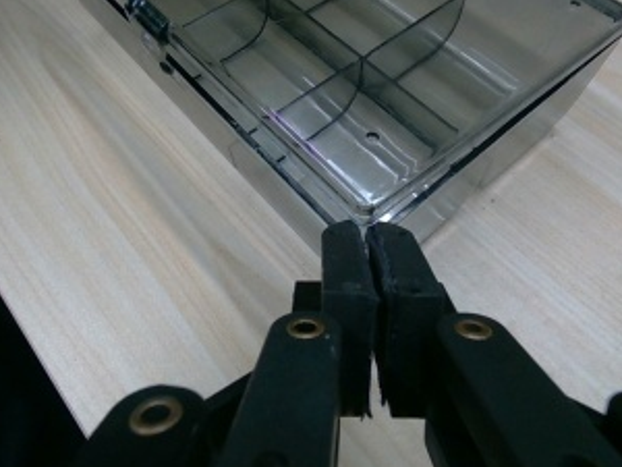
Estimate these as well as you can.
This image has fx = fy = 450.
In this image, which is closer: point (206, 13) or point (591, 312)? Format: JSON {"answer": "point (591, 312)"}
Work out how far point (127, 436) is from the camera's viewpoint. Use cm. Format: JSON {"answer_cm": 5.2}
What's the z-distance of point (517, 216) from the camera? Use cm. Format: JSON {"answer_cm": 16.4}
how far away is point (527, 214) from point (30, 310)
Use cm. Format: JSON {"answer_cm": 17.8}
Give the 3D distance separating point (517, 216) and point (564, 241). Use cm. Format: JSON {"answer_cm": 1.8}
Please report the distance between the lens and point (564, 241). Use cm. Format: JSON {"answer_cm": 15.9}
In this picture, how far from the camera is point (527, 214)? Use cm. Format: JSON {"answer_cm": 16.4}
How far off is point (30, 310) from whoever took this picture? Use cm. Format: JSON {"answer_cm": 15.4}
